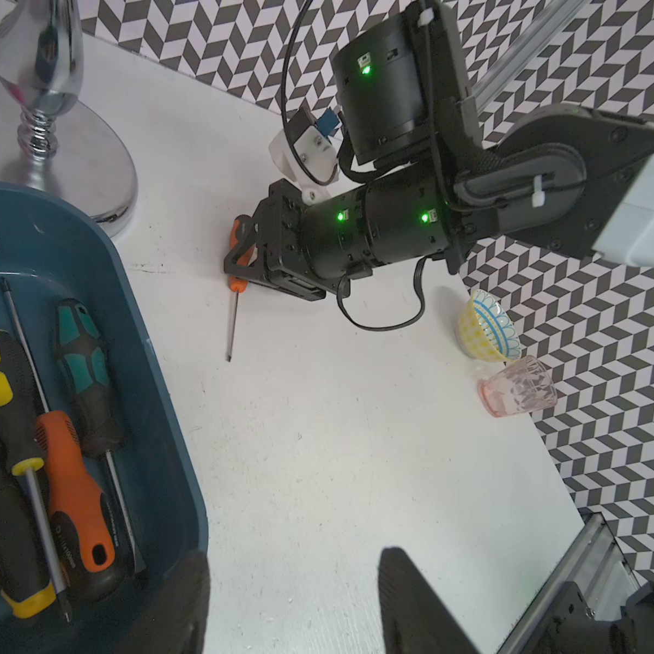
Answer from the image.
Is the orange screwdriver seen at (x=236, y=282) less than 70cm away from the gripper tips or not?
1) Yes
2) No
1
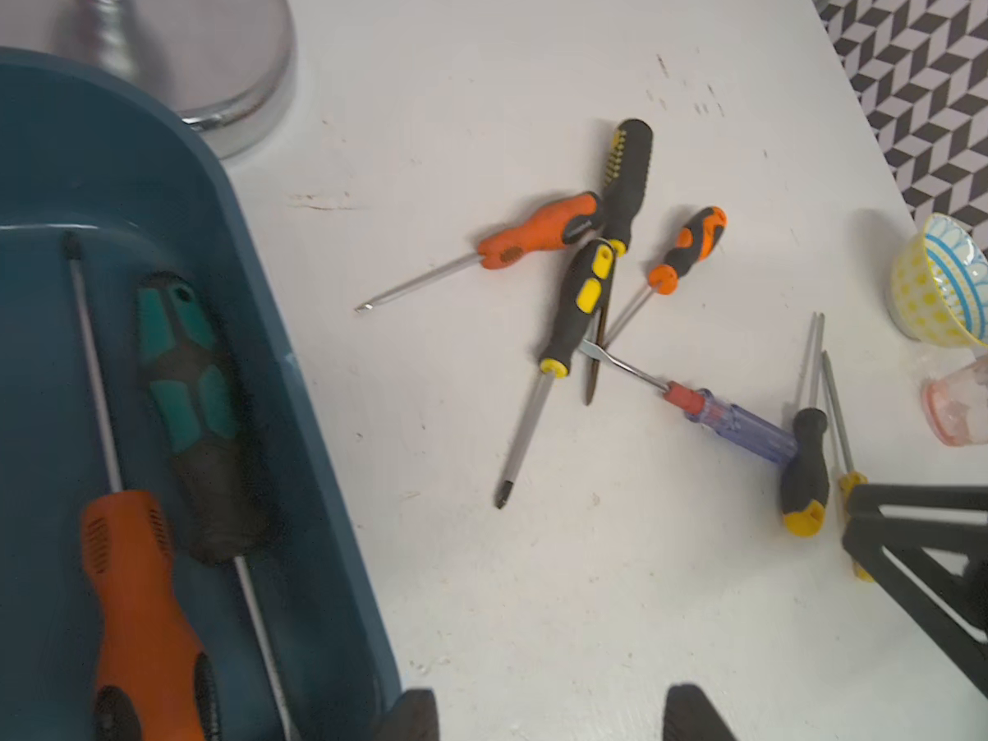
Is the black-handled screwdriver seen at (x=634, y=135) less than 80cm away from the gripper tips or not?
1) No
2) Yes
2
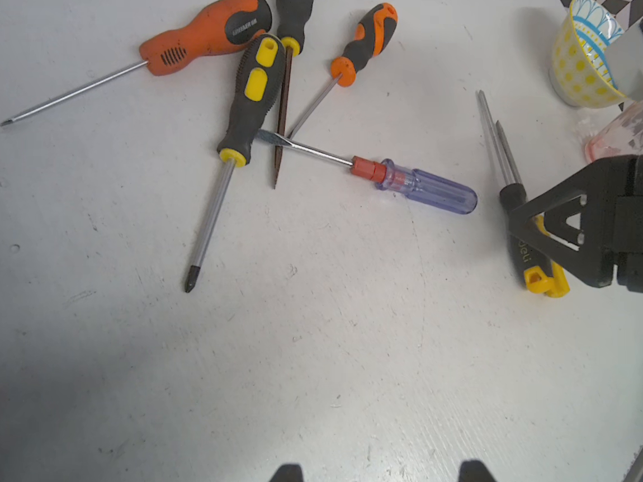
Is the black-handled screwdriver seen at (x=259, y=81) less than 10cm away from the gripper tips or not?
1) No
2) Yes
1
